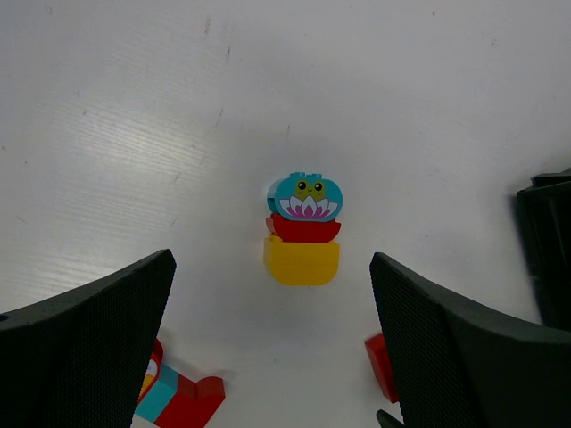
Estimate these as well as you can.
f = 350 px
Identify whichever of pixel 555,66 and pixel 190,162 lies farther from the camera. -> pixel 555,66
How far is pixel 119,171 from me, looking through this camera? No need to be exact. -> 29 centimetres
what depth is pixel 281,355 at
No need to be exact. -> 34 centimetres
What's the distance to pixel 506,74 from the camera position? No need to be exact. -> 39 centimetres
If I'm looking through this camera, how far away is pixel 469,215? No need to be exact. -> 39 centimetres
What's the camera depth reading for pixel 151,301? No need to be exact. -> 13 centimetres
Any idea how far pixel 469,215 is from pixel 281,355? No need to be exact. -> 26 centimetres
